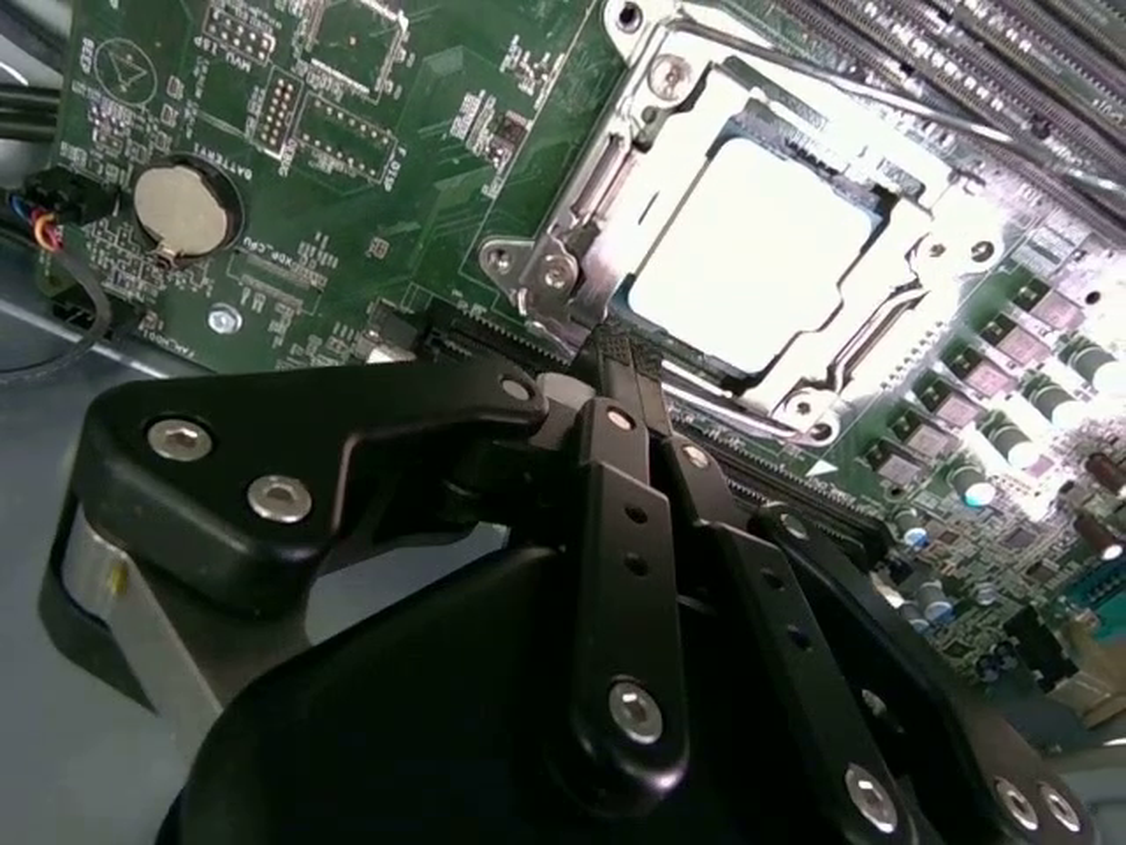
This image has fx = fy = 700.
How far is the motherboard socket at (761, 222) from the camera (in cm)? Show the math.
Actual span ~ 6.0 cm
Edges: (679, 343), (847, 97)
Apparent span = sqrt((847 - 679)**2 + (343 - 97)**2) = 298 px
Depth = focal length * actual span / apparent span = 700 * 6.0 / 298 = 14.1 cm
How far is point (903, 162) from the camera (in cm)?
14.5
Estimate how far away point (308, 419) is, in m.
0.08
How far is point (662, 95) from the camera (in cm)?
13.6
